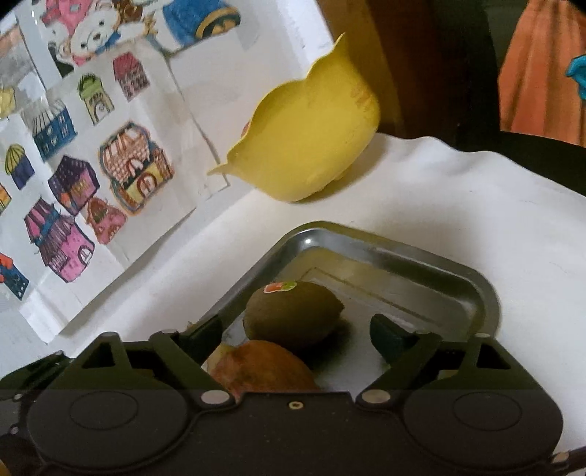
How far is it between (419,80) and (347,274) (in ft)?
1.166

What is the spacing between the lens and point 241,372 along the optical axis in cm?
11.9

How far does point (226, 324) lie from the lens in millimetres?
227

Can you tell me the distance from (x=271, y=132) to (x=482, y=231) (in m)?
0.194

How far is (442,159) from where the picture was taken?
272mm

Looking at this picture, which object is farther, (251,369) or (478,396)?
(251,369)

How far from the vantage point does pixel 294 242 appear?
0.259 m

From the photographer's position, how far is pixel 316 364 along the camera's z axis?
6.89 inches

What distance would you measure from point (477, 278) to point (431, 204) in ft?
0.349

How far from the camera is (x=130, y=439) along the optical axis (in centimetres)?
3.5

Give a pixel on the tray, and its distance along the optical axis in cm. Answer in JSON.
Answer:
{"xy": [385, 253], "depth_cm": 20.2}

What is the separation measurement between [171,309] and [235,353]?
18.2 cm

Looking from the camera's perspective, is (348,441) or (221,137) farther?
(221,137)

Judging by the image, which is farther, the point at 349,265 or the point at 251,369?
the point at 349,265

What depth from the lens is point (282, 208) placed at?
1.078 feet

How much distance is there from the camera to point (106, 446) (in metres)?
0.031

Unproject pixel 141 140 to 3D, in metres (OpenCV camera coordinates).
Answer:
(-0.189, -0.137, 0.278)

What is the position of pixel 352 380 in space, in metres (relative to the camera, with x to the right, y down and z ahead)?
(0.036, 0.081, 0.157)
